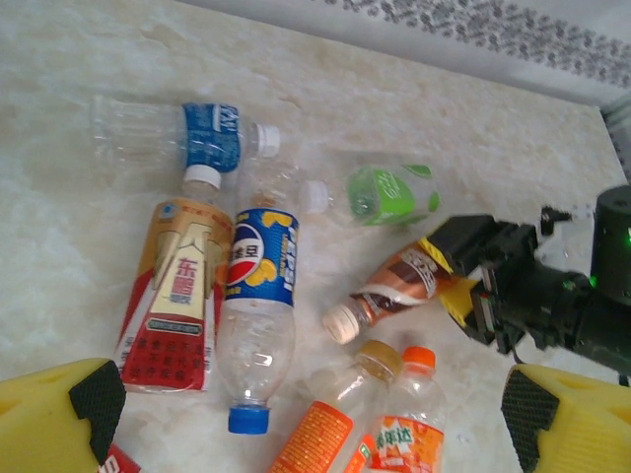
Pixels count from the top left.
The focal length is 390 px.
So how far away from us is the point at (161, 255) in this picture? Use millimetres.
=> 278
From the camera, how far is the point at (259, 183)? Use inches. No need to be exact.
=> 14
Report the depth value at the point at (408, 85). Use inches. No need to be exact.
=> 21
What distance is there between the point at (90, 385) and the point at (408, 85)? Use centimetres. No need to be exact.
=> 54
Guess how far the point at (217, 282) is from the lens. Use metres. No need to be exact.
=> 0.29
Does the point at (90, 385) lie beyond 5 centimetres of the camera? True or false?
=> True
